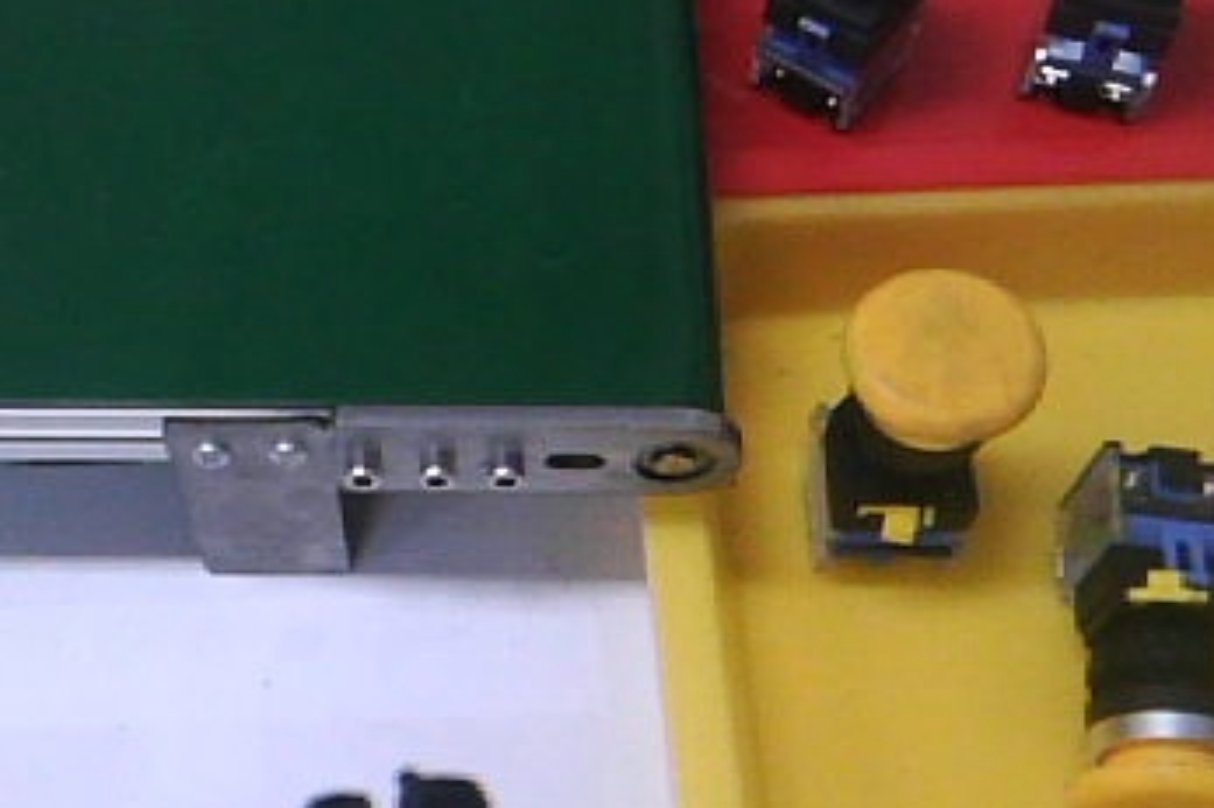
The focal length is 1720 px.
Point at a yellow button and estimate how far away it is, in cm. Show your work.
Position in the image: (939, 351)
Endpoints: (848, 360), (1044, 360)
Apparent size = 1044 − 848 = 196 px
Actual size ≈ 3.6 cm
Depth = focal length × actual size / apparent size = 1720 × 3.6 / 196 = 31.6 cm
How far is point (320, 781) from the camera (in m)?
0.378
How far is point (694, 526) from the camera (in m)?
0.368
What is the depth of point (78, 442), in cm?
34.9
